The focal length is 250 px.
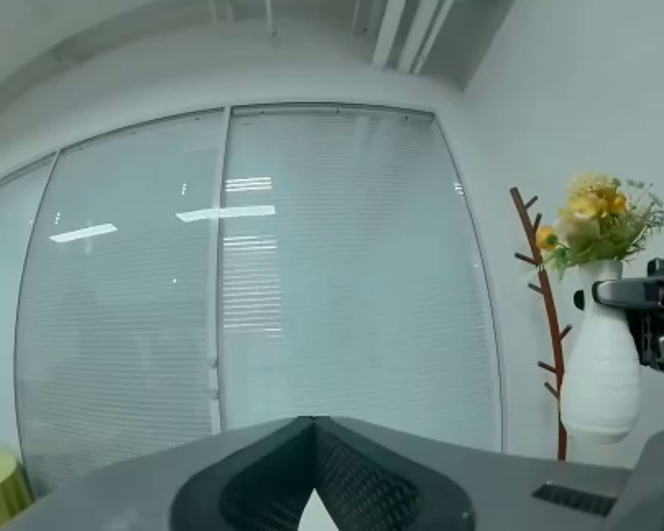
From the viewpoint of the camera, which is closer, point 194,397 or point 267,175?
point 194,397

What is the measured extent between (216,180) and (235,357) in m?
0.68

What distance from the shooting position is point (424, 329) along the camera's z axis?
80.2cm

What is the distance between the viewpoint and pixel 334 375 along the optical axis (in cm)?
73.3

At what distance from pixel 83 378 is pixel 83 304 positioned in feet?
0.99

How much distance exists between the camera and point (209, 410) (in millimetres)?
660

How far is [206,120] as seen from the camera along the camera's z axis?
100.2 centimetres

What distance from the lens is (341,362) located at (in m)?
0.75

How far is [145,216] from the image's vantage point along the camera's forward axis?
2.763ft

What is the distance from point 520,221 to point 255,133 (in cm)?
117.5

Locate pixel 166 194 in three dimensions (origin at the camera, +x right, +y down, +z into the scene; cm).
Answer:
(-66.0, -30.5, 87.5)

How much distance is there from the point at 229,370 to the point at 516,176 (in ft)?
4.33

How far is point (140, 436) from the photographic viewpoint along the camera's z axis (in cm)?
59.7

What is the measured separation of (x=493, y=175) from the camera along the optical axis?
39.88 inches

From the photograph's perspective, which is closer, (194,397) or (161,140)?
(194,397)

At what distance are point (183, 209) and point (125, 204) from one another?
30.2 centimetres

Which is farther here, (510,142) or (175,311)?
(510,142)

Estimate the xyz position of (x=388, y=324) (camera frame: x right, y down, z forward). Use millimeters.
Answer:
(189, 192, 797)

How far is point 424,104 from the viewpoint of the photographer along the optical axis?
1.11 m

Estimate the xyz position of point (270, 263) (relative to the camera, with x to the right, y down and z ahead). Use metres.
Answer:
(-0.209, -0.008, 0.827)

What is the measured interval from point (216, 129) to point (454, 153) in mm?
1051
